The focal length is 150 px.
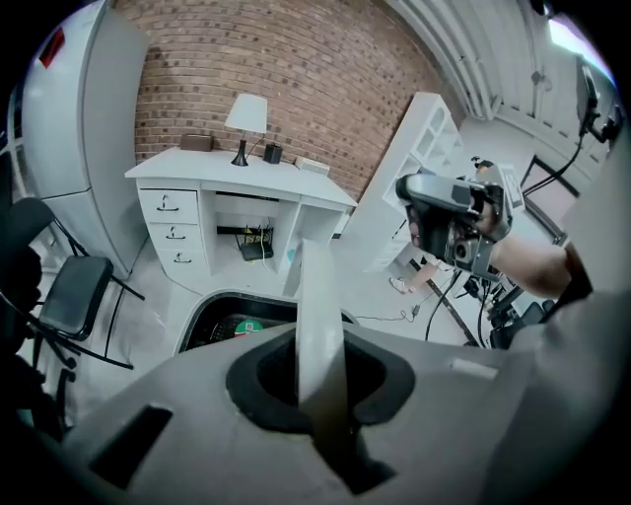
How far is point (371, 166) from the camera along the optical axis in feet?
4.790

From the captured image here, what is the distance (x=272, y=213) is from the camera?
1.263 metres

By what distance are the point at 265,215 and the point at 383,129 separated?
1.435 meters

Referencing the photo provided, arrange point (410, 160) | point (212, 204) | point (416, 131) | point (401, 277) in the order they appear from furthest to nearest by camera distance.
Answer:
point (401, 277) > point (410, 160) > point (416, 131) > point (212, 204)

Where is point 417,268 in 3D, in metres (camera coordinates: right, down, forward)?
(1.710, 0.342, 2.227)

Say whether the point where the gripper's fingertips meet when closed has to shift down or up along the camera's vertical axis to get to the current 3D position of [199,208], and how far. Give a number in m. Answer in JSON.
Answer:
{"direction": "up", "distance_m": 0.251}

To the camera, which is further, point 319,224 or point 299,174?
point 319,224

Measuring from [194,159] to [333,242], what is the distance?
1643mm

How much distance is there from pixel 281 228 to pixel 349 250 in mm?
1009

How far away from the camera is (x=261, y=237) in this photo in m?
1.337

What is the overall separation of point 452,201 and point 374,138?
5.259 feet

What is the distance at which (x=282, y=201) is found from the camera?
3.709 feet

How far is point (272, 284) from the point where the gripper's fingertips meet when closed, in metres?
1.087

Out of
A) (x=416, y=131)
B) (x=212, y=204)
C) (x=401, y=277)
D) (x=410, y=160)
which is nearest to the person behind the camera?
(x=212, y=204)

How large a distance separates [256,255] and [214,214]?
484mm

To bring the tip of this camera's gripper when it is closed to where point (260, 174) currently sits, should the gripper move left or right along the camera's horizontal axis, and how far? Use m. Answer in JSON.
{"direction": "left", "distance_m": 0.306}

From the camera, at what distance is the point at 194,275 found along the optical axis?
0.870 m

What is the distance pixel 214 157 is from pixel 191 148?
8.29 inches

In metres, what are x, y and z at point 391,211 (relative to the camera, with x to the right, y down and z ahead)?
(0.723, -0.356, 1.316)

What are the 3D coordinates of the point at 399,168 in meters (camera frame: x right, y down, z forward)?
(0.795, -0.769, 1.212)

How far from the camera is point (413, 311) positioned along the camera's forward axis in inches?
56.20

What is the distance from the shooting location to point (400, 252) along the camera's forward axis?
7.303 ft

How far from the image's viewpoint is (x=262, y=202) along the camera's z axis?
3.795 feet

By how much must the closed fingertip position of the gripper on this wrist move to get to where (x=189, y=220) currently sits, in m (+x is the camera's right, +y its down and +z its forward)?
(-0.655, -0.198, 0.511)

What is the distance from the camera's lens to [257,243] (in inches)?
52.30

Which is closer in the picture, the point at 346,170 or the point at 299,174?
the point at 299,174
